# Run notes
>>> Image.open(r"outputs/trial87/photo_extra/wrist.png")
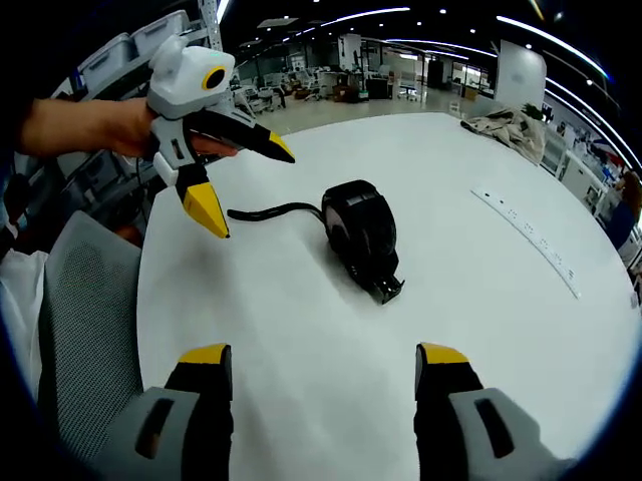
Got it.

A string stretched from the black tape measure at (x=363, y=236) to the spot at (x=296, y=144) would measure 0.398 metres.
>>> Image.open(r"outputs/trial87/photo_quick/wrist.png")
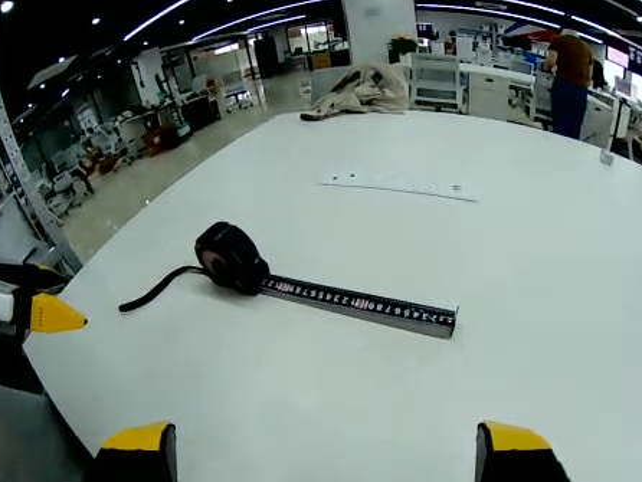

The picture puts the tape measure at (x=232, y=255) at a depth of 0.345 metres.
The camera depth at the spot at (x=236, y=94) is 5.466 metres.
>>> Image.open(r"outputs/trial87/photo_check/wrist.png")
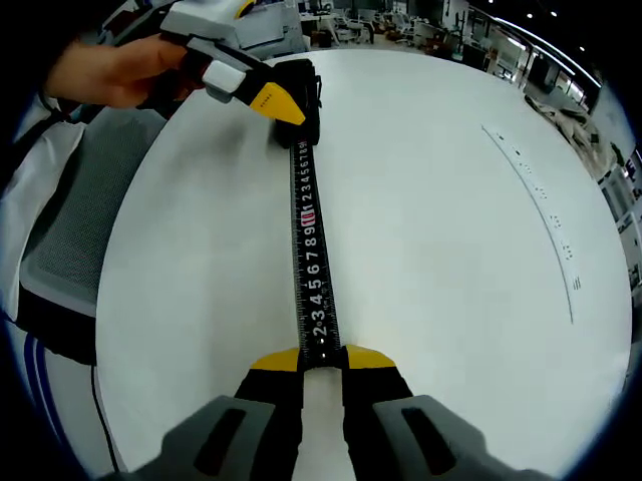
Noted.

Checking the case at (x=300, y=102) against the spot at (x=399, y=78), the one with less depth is the case at (x=300, y=102).
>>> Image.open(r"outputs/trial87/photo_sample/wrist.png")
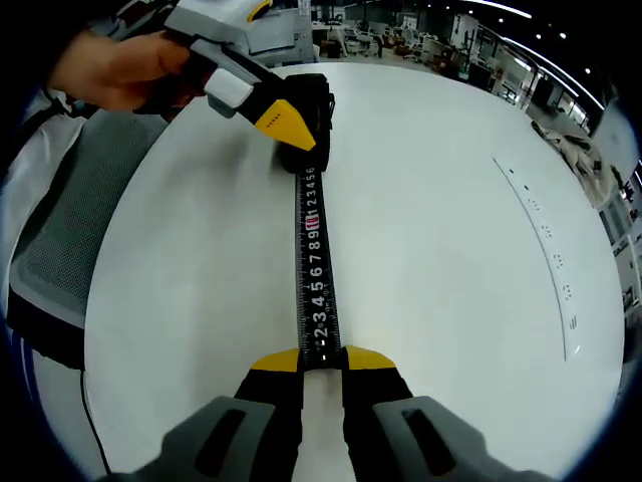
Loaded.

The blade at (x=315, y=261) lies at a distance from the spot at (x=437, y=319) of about 0.099 metres.
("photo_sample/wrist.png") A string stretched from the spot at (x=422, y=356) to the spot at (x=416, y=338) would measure 0.014 metres.
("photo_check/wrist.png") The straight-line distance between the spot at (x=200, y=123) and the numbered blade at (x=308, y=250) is 0.322 metres.
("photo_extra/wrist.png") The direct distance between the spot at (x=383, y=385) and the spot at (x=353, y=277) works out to 0.109 metres.
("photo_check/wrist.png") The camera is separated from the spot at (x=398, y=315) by 0.134 metres.
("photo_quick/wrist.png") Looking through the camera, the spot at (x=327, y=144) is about 0.778 metres away.
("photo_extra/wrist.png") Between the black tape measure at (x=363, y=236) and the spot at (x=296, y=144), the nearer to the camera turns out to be the black tape measure at (x=363, y=236).
